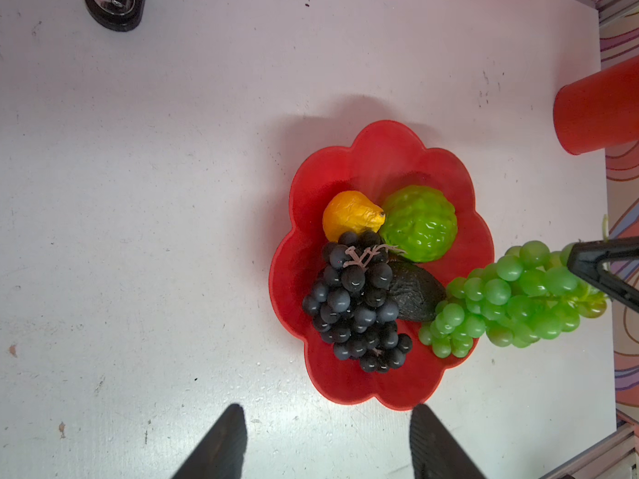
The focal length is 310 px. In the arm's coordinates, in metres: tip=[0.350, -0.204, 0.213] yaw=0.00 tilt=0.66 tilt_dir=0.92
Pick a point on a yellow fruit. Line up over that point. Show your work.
Yellow fruit: pixel (350, 213)
Spot straight below the gripper: (226, 319)
Gap right in the picture ~ 0.095 m
Gap up in the picture ~ 0.088 m
Picture right, in the arm's axes = (cos(yaw), sin(yaw)) = (cos(0.00), sin(0.00)) = (1.000, 0.000)
Picture up, in the arm's axes = (-sin(yaw), cos(yaw)) = (0.000, 1.000)
Move = gap right * picture right + gap up * picture up = 0.095 * (1.000, 0.000) + 0.088 * (0.000, 1.000) = (0.095, 0.088) m
Target = tip + move = (0.350, -0.204) + (0.095, 0.088) = (0.445, -0.116) m
Length of the move = sqrt(0.095**2 + 0.088**2) = 0.129 m
Already lined up (within 0.02 m)? 0.129 >= 0.02, so no
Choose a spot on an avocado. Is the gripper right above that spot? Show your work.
Avocado: pixel (417, 291)
Spot straight below the gripper: (226, 319)
Gap right in the picture ~ 0.163 m
Gap up in the picture ~ 0.022 m
Picture right, in the arm's axes = (cos(yaw), sin(yaw)) = (cos(0.00), sin(0.00)) = (1.000, 0.000)
Picture up, in the arm's axes = (-sin(yaw), cos(yaw)) = (0.000, 1.000)
Move = gap right * picture right + gap up * picture up = 0.163 * (1.000, 0.000) + 0.022 * (0.000, 1.000) = (0.163, 0.022) m
Target = tip + move = (0.350, -0.204) + (0.163, 0.022) = (0.513, -0.182) m
Length of the move = sqrt(0.163**2 + 0.022**2) = 0.164 m
Lined up (within 0.02 m)? 0.164 >= 0.02, so no
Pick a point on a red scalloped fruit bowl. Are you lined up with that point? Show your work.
Red scalloped fruit bowl: pixel (387, 161)
Spot straight below the gripper: (226, 319)
Gap right in the picture ~ 0.150 m
Gap up in the picture ~ 0.144 m
Picture right, in the arm's axes = (cos(yaw), sin(yaw)) = (cos(0.00), sin(0.00)) = (1.000, 0.000)
Picture up, in the arm's axes = (-sin(yaw), cos(yaw)) = (0.000, 1.000)
Move = gap right * picture right + gap up * picture up = 0.150 * (1.000, 0.000) + 0.144 * (0.000, 1.000) = (0.150, 0.144) m
Target = tip + move = (0.350, -0.204) + (0.150, 0.144) = (0.500, -0.060) m
Length of the move = sqrt(0.150**2 + 0.144**2) = 0.208 m
Lined up (within 0.02 m)? 0.208 >= 0.02, so no
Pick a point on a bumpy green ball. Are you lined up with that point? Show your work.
Bumpy green ball: pixel (421, 226)
Spot straight below the gripper: (226, 319)
Gap right in the picture ~ 0.161 m
Gap up in the picture ~ 0.078 m
Picture right, in the arm's axes = (cos(yaw), sin(yaw)) = (cos(0.00), sin(0.00)) = (1.000, 0.000)
Picture up, in the arm's axes = (-sin(yaw), cos(yaw)) = (0.000, 1.000)
Move = gap right * picture right + gap up * picture up = 0.161 * (1.000, 0.000) + 0.078 * (0.000, 1.000) = (0.161, 0.078) m
Target = tip + move = (0.350, -0.204) + (0.161, 0.078) = (0.511, -0.126) m
Length of the move = sqrt(0.161**2 + 0.078**2) = 0.179 m
Lined up (within 0.02 m)? 0.179 >= 0.02, so no
